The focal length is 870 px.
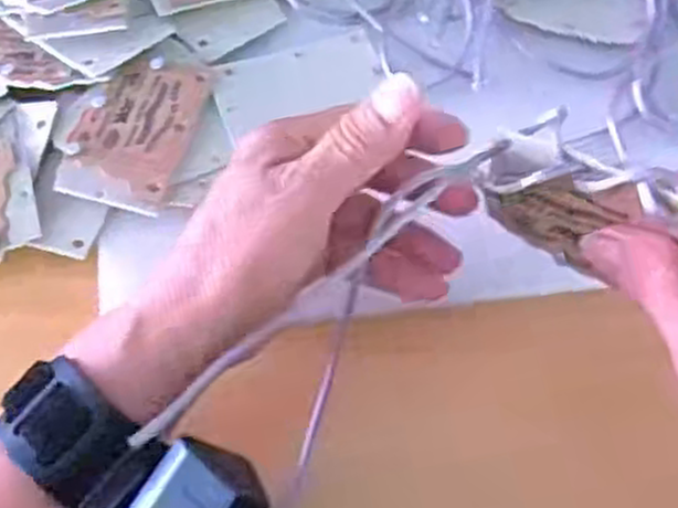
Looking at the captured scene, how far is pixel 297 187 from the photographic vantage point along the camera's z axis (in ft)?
0.966

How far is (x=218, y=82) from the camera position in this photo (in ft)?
1.379

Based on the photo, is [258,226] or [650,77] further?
[650,77]

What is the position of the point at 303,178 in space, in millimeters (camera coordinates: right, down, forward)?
(-13, -26, 296)

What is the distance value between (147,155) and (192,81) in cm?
4.8

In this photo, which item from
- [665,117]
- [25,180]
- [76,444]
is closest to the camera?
[76,444]

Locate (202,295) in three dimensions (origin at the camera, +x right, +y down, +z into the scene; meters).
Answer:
(-0.047, 0.014, 0.290)

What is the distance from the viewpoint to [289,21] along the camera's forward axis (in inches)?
17.47

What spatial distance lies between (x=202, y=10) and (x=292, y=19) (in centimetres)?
4.6

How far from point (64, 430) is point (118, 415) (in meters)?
0.018

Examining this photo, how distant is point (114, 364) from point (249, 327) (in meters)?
0.048

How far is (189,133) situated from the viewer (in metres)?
0.404

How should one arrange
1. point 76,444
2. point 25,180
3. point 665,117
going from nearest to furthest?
point 76,444 → point 25,180 → point 665,117

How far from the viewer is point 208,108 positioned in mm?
412

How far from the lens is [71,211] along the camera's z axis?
38.5cm

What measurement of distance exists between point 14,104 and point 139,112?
6.3 centimetres

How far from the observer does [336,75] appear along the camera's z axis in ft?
1.417

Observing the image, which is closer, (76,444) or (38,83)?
(76,444)

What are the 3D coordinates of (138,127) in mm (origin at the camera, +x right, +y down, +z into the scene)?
(-95, -60, 402)

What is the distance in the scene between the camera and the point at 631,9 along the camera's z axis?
1.493ft

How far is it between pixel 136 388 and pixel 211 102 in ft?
0.577

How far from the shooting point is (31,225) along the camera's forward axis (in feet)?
1.249

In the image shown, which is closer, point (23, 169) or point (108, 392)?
point (108, 392)
